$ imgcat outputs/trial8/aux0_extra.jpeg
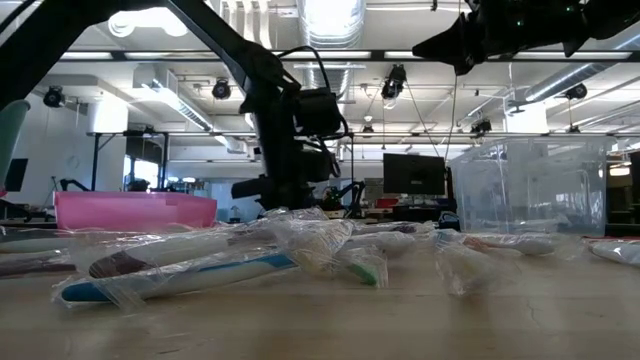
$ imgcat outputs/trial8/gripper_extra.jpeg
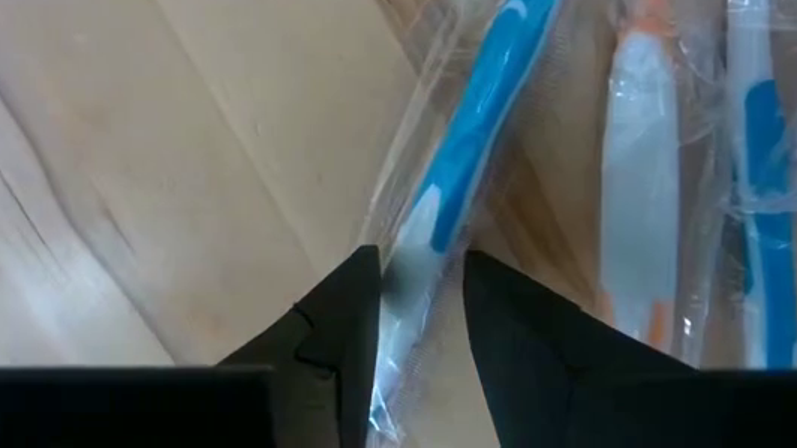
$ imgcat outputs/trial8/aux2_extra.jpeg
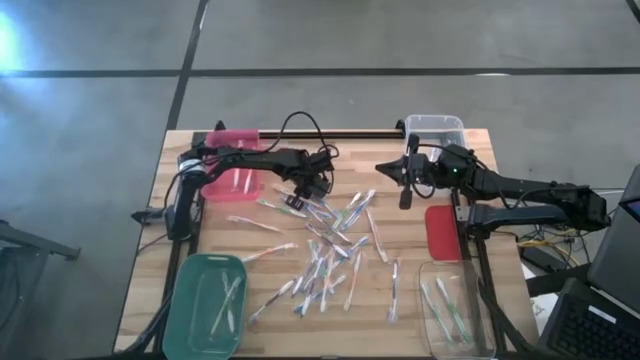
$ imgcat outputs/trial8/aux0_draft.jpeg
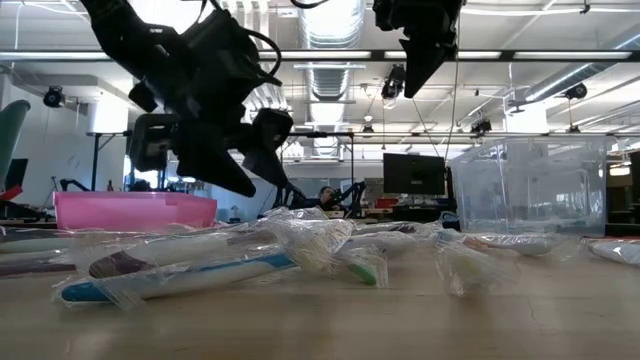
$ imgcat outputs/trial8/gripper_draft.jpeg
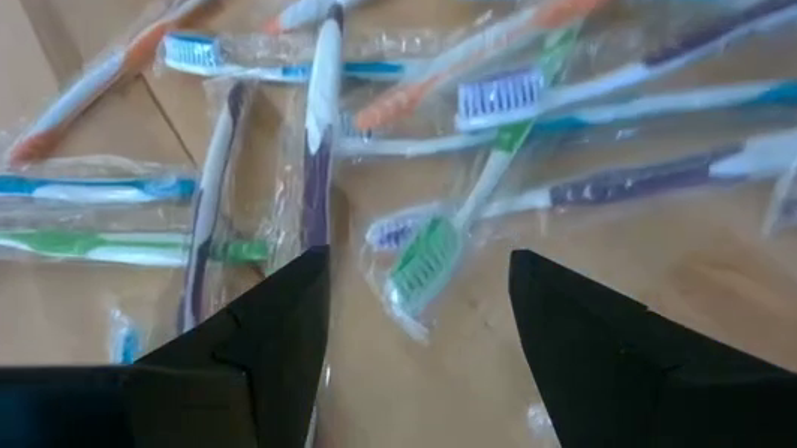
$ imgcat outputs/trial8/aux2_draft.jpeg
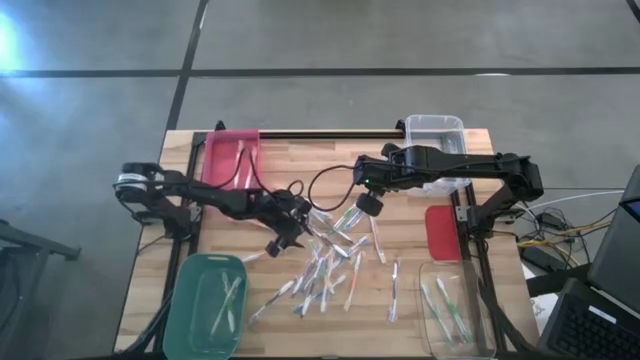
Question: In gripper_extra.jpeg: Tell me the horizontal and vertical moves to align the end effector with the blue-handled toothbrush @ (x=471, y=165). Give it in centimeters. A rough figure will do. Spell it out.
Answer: right by one centimetre, then up by three centimetres

